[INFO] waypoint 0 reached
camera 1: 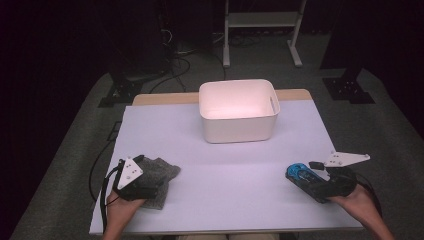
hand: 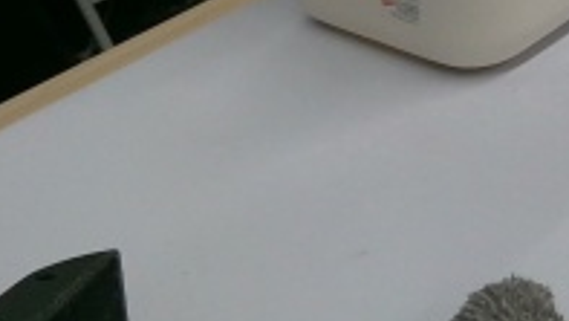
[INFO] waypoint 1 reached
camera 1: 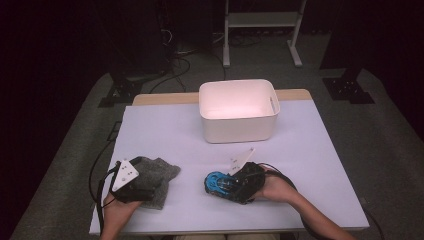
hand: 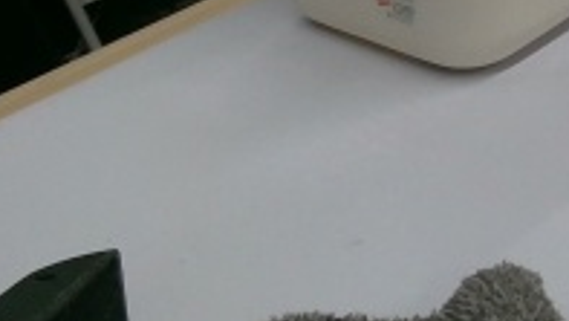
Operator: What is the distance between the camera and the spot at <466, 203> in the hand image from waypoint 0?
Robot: 0.236 m or so.
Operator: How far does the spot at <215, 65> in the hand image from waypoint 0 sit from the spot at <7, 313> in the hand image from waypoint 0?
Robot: About 0.327 m apart.
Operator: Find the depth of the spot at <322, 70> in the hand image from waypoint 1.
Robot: 0.358 m or so.
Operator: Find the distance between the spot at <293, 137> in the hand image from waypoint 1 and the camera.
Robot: It's roughly 0.311 m from the lens.
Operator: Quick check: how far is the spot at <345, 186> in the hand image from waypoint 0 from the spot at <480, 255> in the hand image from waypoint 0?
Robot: ~0.073 m
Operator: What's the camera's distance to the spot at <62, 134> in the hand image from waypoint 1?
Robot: It's roughly 0.381 m from the lens.
